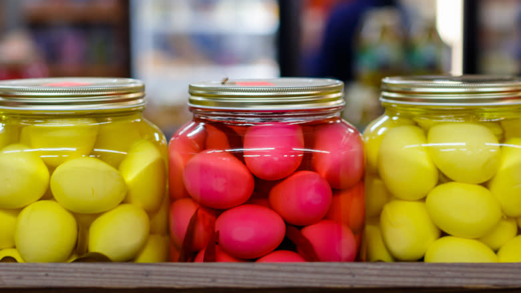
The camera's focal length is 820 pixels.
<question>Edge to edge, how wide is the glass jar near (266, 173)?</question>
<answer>I'd say 13.8 cm.</answer>
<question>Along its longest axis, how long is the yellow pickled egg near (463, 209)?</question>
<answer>Roughly 5.4 cm.</answer>
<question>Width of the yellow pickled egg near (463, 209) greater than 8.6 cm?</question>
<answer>No</answer>
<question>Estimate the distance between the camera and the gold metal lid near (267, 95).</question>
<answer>Approximately 57.7 cm.</answer>
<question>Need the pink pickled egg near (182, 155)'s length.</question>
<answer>About 5.8 cm, I think.</answer>
